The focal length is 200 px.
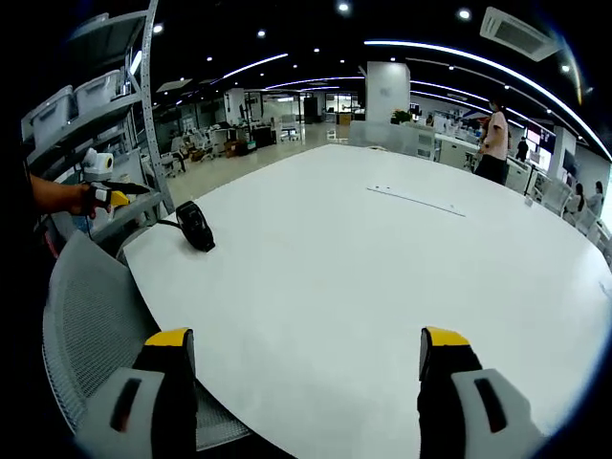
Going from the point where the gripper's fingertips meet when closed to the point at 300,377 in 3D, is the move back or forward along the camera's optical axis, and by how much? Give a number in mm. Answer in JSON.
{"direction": "forward", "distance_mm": 53}

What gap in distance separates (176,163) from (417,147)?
5.01m

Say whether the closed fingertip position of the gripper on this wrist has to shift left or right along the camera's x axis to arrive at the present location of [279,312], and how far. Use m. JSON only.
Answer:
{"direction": "left", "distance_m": 0.042}

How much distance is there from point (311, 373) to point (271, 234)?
27.2 cm

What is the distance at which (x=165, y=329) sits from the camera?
21.6 cm

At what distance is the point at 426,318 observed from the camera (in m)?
0.22

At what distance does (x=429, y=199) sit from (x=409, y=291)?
1.215ft

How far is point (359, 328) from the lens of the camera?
8.85 inches

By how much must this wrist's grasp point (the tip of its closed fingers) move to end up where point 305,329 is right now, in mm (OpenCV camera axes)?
(-8, 52, 104)

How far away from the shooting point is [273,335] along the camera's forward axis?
0.22m

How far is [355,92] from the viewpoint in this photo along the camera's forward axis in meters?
5.00

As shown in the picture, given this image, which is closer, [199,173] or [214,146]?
[199,173]

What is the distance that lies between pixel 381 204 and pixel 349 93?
6425mm

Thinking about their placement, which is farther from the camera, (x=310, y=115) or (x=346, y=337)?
(x=310, y=115)

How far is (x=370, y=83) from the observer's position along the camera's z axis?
431.0 cm

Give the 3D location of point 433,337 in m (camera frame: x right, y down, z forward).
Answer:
(0.070, 0.056, 0.087)

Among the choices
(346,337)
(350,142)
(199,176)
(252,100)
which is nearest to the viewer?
(346,337)

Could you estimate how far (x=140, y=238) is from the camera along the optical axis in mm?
413

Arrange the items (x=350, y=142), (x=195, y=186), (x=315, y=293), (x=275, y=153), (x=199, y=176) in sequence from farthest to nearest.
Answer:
(x=275, y=153), (x=199, y=176), (x=195, y=186), (x=350, y=142), (x=315, y=293)

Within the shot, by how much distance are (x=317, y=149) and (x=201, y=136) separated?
16.095ft

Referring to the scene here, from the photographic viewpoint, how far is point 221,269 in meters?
0.32

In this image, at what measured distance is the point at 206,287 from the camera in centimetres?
28.7

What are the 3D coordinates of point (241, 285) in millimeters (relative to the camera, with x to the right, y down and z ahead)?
(-103, 75, 290)

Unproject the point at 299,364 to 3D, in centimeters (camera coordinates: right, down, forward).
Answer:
(-1.0, 14.2, 19.1)

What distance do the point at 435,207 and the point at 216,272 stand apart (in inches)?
21.10

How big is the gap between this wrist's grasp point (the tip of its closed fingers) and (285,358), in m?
0.11

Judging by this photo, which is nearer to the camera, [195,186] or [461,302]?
[461,302]
